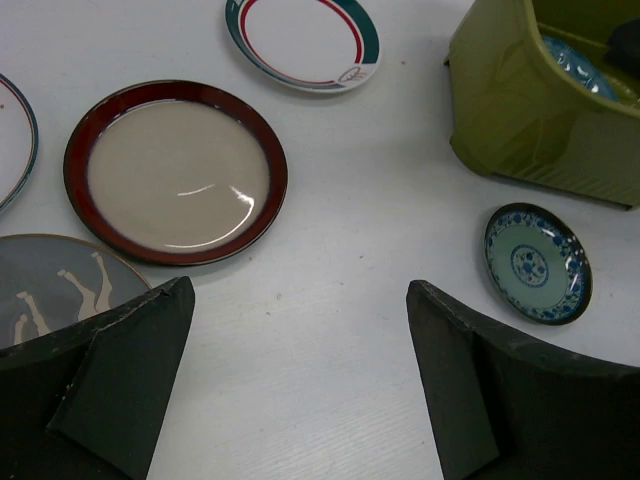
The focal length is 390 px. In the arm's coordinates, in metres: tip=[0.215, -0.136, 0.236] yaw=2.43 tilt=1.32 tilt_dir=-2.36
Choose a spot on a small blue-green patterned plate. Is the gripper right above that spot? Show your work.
Small blue-green patterned plate: at (536, 259)
Spot straight below the gripper: (232, 360)
Offset right in the image ≈ 0.348 m
Offset up in the image ≈ 0.130 m
Image right, in the arm's axes = (cos(yaw), sin(yaw)) = (cos(2.43), sin(2.43)) = (-0.757, 0.653)
Image up, in the arm's axes = (-sin(yaw), cos(yaw)) = (-0.653, -0.757)
Move = offset right * image right + offset up * image up = 0.348 * (-0.757, 0.653) + 0.130 * (-0.653, -0.757) = (-0.348, 0.129) m
New position = tip + move = (0.215, -0.136) + (-0.348, 0.129) = (-0.133, -0.007) m
Length of the move = sqrt((-0.348)^2 + 0.129^2) = 0.371 m
Lined up (within 0.02 m)? 0.371 >= 0.02, so no
